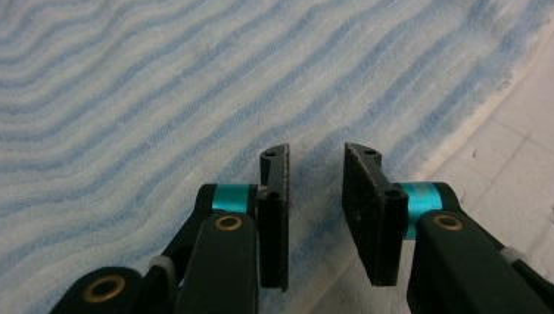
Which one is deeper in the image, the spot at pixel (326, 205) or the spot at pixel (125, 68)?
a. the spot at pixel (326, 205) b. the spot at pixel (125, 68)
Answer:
b. the spot at pixel (125, 68)
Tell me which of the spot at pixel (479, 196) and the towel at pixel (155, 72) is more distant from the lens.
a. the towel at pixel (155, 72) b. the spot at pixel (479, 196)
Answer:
a. the towel at pixel (155, 72)
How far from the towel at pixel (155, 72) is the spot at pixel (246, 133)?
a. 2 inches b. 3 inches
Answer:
a. 2 inches
